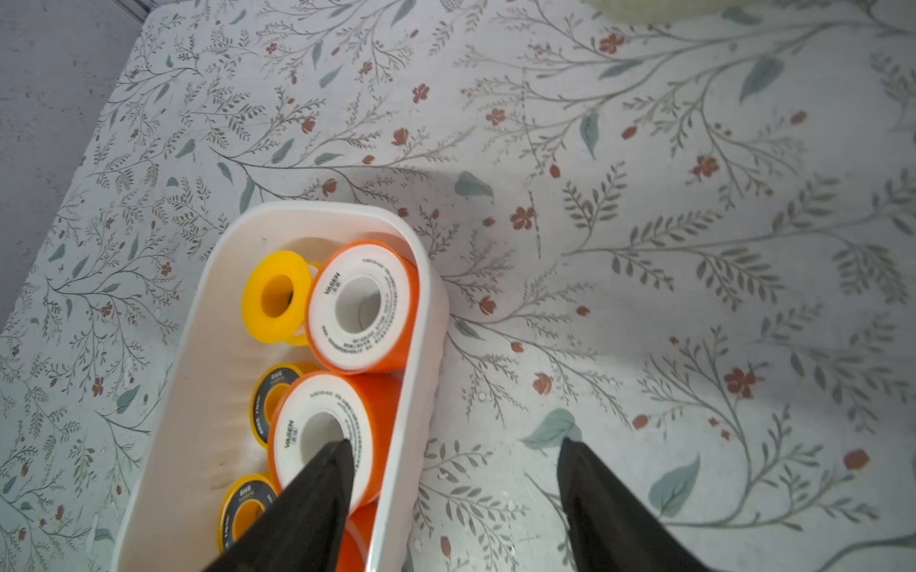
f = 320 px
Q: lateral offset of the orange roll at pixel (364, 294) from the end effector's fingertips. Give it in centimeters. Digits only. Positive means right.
-5.6
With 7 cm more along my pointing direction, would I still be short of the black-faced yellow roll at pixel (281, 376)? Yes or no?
Yes.
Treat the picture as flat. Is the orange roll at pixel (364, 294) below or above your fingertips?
Above.
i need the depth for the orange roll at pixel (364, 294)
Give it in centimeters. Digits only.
19.5
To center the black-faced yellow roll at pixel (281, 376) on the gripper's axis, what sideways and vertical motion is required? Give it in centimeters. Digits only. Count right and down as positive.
[-12.4, 7.1]
